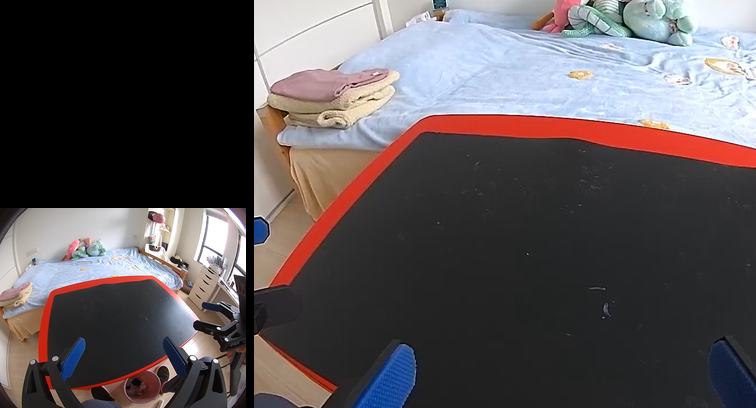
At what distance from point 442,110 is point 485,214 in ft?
1.51

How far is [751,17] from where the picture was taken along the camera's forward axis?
1130mm

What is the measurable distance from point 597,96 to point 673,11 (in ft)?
2.12

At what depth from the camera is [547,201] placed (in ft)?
1.45

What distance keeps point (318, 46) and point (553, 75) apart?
1302 mm

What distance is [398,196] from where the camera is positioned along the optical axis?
0.50m

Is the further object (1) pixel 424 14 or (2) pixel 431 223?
(1) pixel 424 14

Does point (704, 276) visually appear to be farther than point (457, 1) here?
No

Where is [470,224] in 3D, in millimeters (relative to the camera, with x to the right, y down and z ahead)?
(-42, 24, 430)

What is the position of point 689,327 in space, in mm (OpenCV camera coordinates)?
(165, 111, 274)

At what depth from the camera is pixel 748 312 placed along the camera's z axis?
27.0cm

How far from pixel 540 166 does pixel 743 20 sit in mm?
1418

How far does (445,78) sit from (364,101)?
272mm

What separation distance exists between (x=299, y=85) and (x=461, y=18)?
1001 millimetres

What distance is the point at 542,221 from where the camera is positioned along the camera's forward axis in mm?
413

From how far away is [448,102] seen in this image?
89.6cm

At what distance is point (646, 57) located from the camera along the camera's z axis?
103.6cm

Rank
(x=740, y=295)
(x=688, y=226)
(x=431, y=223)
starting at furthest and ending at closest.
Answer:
(x=431, y=223), (x=688, y=226), (x=740, y=295)

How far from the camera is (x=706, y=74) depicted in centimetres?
91.2

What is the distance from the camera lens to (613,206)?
0.41m

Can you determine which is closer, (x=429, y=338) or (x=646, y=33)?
(x=429, y=338)

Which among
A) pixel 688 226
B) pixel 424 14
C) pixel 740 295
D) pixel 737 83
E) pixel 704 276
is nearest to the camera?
pixel 740 295

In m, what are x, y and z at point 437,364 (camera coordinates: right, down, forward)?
(-0.065, 0.142, 0.293)
